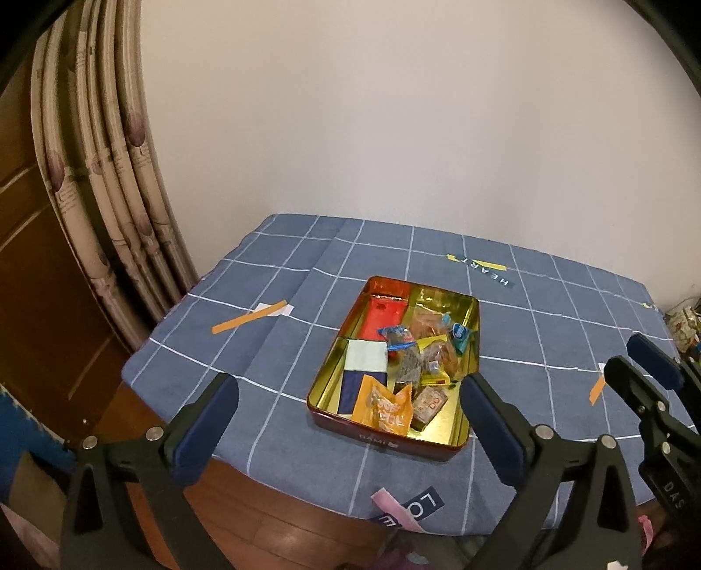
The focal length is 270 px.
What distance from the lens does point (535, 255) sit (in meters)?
0.55

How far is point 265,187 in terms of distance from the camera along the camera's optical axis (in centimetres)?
69.3

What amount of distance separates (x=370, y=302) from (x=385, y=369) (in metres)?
0.13

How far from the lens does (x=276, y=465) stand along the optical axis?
0.837ft

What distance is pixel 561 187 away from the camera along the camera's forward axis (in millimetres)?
444

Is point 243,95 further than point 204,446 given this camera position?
Yes

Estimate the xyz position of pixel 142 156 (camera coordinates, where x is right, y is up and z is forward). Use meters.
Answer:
(-0.731, 0.500, 0.643)

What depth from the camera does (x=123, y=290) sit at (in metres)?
0.73

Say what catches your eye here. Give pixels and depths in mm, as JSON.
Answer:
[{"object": "blue checked bench", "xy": [548, 316], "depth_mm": 403}]

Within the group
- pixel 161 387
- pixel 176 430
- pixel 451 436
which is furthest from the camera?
pixel 161 387

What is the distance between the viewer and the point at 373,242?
0.59m

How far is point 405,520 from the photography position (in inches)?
8.09

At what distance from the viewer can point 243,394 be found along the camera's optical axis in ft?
1.05

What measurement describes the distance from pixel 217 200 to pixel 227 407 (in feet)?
2.82

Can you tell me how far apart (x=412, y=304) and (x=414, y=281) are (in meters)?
0.07

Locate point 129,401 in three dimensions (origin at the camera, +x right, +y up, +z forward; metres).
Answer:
(-0.975, -0.459, 0.838)

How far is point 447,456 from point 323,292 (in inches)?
12.92

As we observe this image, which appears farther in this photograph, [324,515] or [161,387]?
[324,515]
